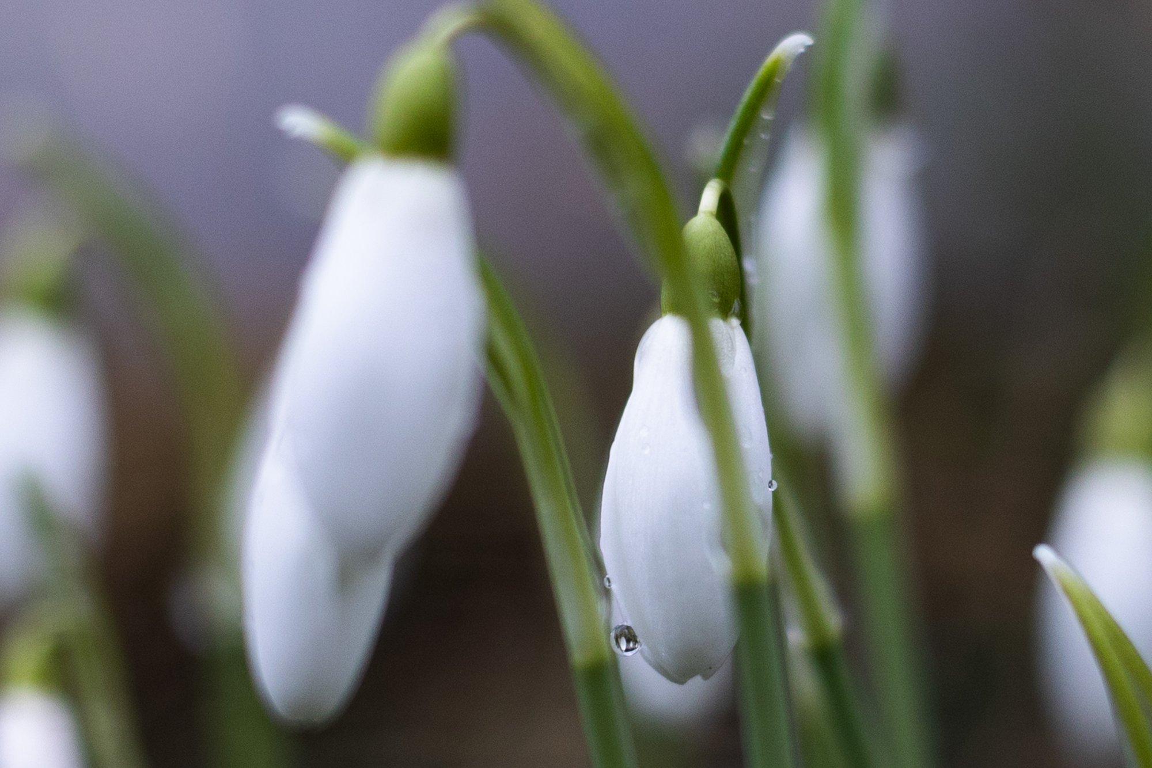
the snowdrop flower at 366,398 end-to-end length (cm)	2.7
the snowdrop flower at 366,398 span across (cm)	0.8
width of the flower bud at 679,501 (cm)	0.7
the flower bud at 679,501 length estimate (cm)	1.6
